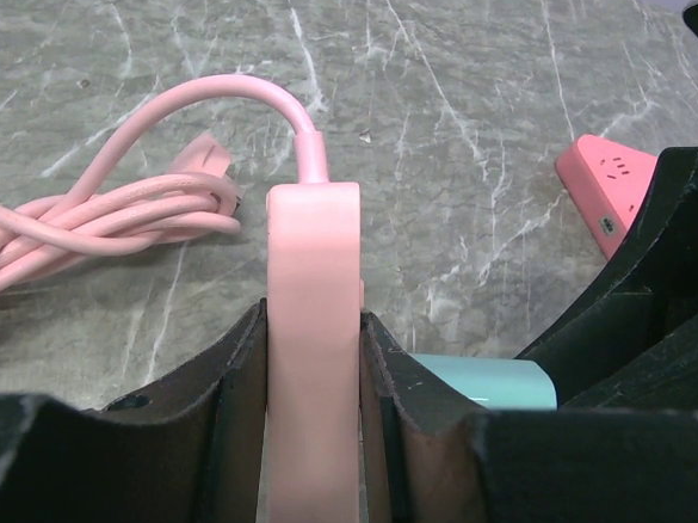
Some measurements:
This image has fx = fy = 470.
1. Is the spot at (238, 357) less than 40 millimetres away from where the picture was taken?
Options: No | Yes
No
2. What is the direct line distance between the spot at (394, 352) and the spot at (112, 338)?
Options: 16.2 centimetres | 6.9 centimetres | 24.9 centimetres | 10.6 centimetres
16.2 centimetres
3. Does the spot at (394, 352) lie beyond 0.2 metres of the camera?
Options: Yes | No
No
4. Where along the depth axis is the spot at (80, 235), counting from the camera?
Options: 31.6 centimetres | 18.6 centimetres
18.6 centimetres
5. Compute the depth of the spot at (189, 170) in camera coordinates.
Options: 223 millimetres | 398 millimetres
223 millimetres
